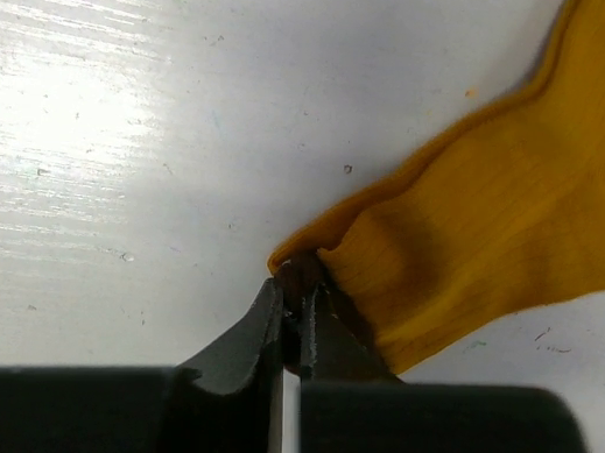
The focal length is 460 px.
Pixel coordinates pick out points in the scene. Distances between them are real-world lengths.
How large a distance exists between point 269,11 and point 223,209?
0.058 meters

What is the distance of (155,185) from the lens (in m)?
0.136

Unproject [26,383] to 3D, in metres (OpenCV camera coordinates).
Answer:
(-0.021, 0.012, 0.034)

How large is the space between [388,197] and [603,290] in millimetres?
99

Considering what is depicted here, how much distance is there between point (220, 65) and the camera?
0.123m

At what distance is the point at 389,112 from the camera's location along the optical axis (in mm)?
136

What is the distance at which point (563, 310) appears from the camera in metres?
0.189

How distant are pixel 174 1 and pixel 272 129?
0.041 metres

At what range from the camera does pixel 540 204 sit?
14.8 centimetres

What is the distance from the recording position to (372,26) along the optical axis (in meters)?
0.124

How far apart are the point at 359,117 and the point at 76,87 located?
77 mm

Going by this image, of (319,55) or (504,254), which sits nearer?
(319,55)

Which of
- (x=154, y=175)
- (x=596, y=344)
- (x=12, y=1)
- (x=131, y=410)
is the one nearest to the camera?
(x=131, y=410)

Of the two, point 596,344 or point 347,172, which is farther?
point 596,344

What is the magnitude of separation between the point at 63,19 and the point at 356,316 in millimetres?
120

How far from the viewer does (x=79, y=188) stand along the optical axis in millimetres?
133

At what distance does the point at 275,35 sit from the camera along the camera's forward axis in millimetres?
121

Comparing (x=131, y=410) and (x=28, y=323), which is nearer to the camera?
(x=131, y=410)

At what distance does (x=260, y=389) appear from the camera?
8.0cm

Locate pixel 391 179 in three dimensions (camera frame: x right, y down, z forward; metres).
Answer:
(0.028, -0.015, 0.144)

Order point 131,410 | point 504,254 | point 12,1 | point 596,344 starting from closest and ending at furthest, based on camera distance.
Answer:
1. point 131,410
2. point 12,1
3. point 504,254
4. point 596,344

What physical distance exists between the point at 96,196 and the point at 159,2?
57mm

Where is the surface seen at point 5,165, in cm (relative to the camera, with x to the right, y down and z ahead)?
(-8.1, -1.7, 12.7)
